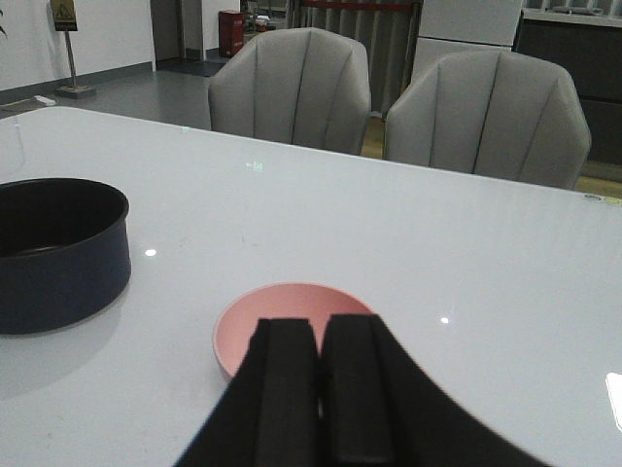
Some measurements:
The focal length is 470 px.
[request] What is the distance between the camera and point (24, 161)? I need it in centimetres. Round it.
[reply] 80
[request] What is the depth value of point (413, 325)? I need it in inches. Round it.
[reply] 19
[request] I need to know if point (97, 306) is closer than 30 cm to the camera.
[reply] Nope
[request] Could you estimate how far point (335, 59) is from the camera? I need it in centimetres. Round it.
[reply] 133
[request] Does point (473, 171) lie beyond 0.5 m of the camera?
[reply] Yep
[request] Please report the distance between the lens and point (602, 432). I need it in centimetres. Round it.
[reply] 38
